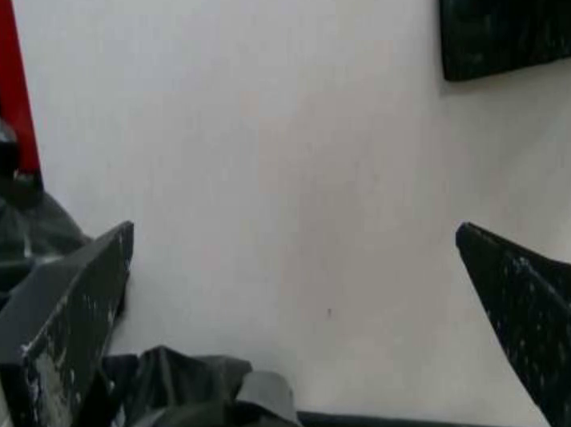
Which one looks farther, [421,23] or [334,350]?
[334,350]

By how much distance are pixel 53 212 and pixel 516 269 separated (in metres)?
0.495

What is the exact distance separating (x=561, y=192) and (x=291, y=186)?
288 millimetres

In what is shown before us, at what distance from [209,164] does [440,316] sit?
30.9 cm

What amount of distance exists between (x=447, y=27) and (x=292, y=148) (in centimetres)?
17.7

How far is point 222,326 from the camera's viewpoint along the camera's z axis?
0.512 m

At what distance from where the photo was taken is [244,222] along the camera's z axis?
1.555 ft

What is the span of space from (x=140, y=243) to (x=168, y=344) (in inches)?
4.47

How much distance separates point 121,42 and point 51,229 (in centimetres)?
17.7

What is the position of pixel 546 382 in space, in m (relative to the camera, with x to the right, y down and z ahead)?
(0.060, 0.029, 0.093)

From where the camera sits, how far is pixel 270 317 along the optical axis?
1.645ft

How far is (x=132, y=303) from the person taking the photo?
0.517 meters

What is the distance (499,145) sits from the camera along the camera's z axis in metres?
0.429

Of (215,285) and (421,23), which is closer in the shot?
(421,23)

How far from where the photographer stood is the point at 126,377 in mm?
491

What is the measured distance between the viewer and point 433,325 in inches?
19.09

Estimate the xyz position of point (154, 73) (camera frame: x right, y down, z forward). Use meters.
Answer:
(-0.149, -0.120, 0.440)

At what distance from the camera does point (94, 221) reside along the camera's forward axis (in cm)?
49.2

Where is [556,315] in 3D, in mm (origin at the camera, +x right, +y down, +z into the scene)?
(60, 17, 89)

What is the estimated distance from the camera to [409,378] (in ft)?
1.658
